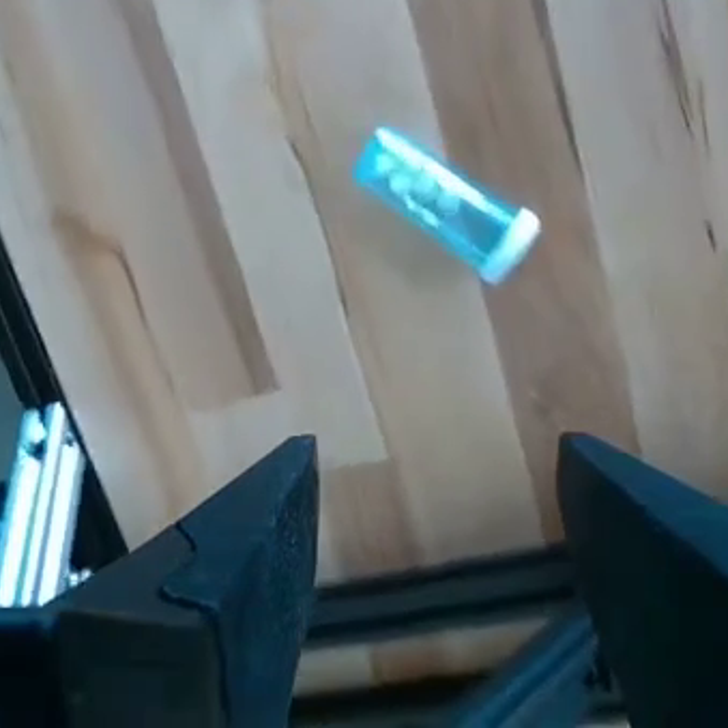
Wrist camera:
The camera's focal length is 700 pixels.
Is the white cap at pixel 525,226 too far for the gripper's fingertips, given they can travel 7 cm at most?
yes

are my fingertips left of the pale teal medicine bottle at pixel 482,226?
yes

